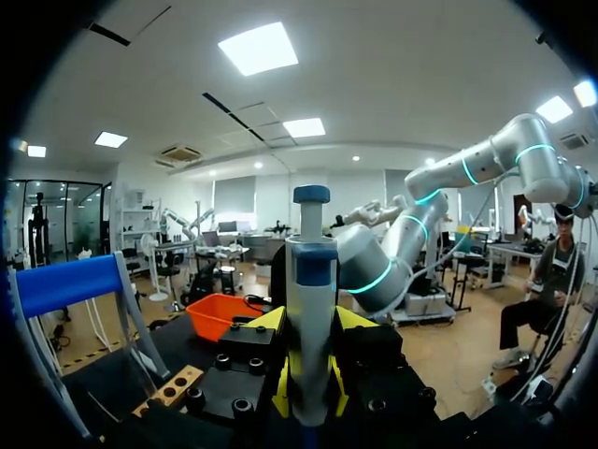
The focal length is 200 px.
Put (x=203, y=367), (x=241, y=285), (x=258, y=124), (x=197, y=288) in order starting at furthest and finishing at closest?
(x=241, y=285)
(x=258, y=124)
(x=197, y=288)
(x=203, y=367)

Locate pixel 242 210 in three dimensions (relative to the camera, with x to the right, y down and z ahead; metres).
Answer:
(-1.966, -0.690, 5.658)

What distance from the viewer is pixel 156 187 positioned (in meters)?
3.887

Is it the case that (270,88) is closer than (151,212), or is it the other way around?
(270,88)

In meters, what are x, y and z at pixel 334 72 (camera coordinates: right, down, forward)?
(0.262, -1.667, 1.534)

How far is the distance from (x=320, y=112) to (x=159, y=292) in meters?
3.600

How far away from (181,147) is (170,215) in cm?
169.9

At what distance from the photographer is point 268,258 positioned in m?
4.426

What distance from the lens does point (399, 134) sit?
293.8 cm

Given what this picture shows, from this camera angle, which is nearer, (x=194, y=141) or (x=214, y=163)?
(x=194, y=141)

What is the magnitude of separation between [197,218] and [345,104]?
2771 millimetres

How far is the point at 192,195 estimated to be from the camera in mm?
5242

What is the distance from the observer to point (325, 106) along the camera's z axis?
225.0 centimetres

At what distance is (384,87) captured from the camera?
5.558 ft

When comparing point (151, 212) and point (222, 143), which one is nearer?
point (222, 143)

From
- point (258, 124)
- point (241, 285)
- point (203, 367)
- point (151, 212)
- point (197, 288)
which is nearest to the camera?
point (203, 367)

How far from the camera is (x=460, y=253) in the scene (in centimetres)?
177.8

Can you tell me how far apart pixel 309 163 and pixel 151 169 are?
4.106m

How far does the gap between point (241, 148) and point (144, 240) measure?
2605 millimetres

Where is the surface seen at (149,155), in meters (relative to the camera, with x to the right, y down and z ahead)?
(-3.415, -1.679, 2.971)

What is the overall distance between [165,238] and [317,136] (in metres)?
4.339

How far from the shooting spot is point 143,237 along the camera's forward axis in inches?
84.69

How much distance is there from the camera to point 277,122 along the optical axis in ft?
8.814
